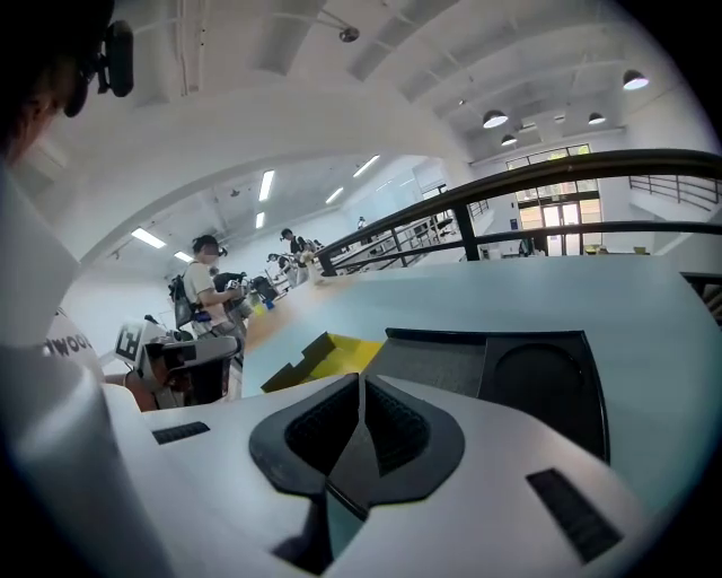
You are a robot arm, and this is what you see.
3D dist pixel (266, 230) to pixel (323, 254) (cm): 465.2
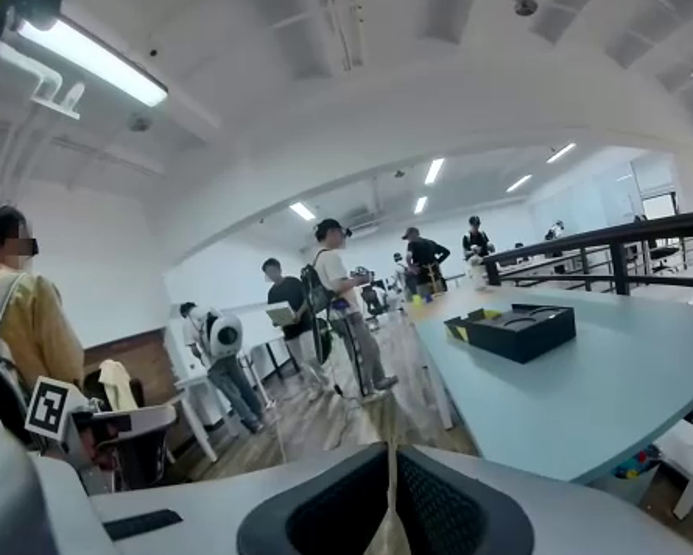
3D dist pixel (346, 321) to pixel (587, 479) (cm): 199.6
